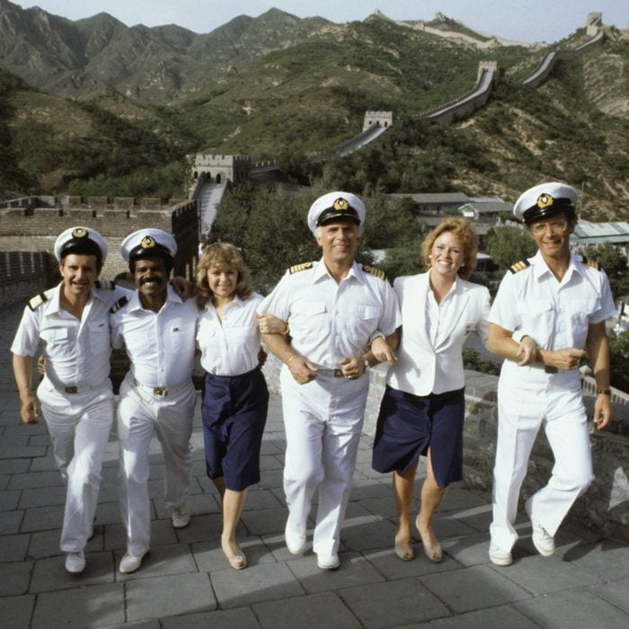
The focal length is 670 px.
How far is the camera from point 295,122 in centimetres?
7006

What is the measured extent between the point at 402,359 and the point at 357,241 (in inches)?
24.6

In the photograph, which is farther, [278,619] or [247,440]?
[247,440]

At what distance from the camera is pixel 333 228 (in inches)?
126

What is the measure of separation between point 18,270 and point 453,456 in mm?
14432

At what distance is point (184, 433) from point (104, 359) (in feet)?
1.84

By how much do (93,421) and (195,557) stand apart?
851 millimetres

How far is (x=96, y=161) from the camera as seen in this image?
51.2 meters

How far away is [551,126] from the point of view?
78375 millimetres

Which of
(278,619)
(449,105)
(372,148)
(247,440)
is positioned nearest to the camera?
(278,619)

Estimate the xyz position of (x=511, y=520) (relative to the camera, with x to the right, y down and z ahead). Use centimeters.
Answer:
(99, 103, 334)

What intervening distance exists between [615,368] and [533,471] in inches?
820

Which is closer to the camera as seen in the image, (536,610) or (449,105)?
(536,610)

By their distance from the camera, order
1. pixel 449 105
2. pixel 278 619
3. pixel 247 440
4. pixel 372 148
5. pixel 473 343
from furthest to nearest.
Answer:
pixel 449 105 → pixel 372 148 → pixel 473 343 → pixel 247 440 → pixel 278 619

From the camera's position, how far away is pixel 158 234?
3.32 metres

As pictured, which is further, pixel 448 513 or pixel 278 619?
pixel 448 513

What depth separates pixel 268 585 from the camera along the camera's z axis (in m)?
3.07

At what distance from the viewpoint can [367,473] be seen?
15.5 feet

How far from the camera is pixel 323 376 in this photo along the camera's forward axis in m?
3.20

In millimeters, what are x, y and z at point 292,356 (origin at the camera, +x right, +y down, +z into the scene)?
(-104, 197, 3139)

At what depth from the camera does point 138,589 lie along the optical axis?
3004 millimetres

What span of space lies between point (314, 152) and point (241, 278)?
58.1 m

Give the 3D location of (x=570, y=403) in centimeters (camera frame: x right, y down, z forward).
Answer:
(121, 42, 315)
